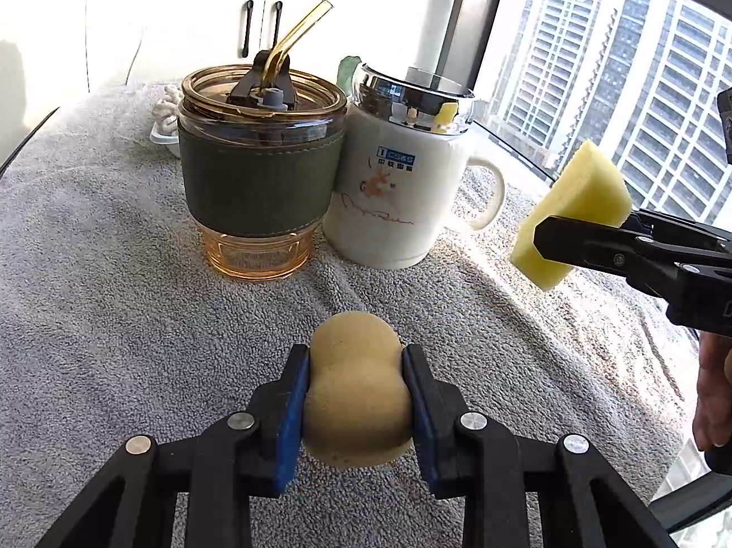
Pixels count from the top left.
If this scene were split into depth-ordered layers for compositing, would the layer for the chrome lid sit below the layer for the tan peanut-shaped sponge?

yes

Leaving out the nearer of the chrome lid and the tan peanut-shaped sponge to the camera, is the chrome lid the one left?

yes

